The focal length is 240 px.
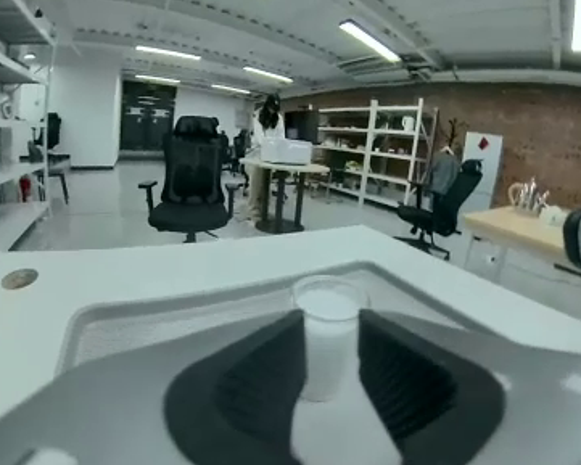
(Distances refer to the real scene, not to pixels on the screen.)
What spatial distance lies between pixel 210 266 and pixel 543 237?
34.03 inches

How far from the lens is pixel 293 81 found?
13.384ft

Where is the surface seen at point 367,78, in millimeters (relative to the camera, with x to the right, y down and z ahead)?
(1116, -2344, 3079)

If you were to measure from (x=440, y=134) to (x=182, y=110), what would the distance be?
4374mm

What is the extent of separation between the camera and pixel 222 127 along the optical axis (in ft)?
14.73

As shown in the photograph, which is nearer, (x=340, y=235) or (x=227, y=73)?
(x=340, y=235)

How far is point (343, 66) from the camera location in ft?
10.14

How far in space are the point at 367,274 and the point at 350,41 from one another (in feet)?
10.90

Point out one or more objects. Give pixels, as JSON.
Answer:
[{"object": "cup", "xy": [329, 325]}]

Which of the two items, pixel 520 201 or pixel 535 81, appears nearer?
pixel 520 201

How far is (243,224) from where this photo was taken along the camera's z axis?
211.3 cm

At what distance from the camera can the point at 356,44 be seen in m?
2.47

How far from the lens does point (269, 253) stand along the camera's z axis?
328 mm

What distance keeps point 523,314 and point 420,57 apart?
3.42 meters

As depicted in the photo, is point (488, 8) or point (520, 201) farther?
point (488, 8)

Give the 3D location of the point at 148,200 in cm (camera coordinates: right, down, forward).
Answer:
(-72.5, -14.6, 118.2)

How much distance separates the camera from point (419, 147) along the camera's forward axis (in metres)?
2.81

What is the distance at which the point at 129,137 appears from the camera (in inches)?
153.57
